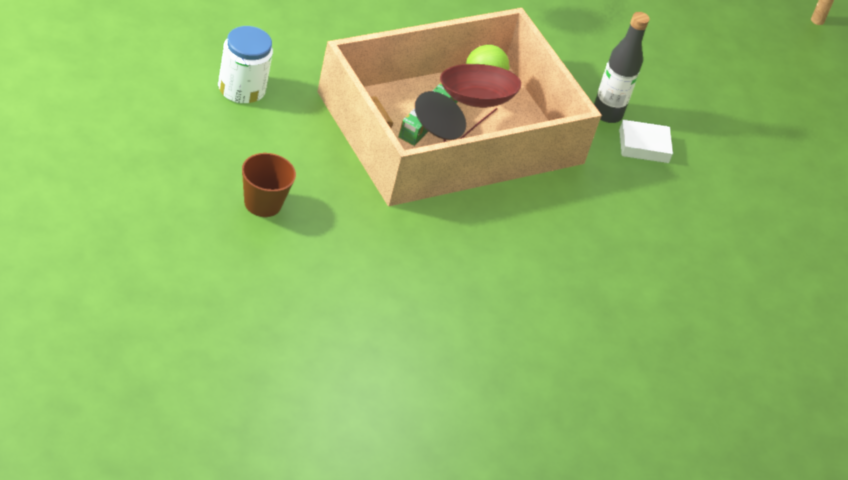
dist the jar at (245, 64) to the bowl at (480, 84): 1.4 feet
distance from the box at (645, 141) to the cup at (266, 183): 2.4 feet
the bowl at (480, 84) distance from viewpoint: 11.4 feet
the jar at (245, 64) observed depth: 11.0 feet
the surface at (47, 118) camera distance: 10.9 feet
